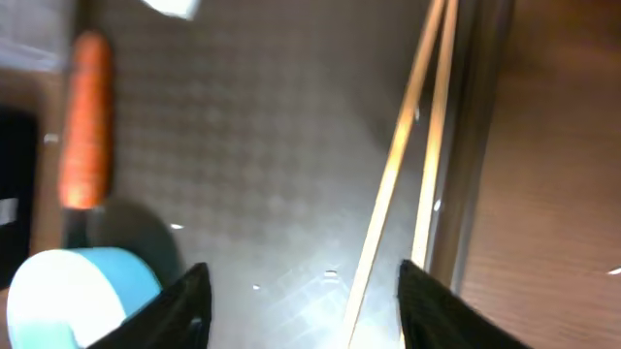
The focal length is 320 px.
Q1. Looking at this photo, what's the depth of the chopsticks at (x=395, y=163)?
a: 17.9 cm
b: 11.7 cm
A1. a

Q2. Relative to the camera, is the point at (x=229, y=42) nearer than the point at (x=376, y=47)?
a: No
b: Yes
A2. a

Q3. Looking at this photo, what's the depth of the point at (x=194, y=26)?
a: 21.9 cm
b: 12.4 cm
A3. a

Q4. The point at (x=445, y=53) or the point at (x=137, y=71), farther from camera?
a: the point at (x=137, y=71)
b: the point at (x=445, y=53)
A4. a

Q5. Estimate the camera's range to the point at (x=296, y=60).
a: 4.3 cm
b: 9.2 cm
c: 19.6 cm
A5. c

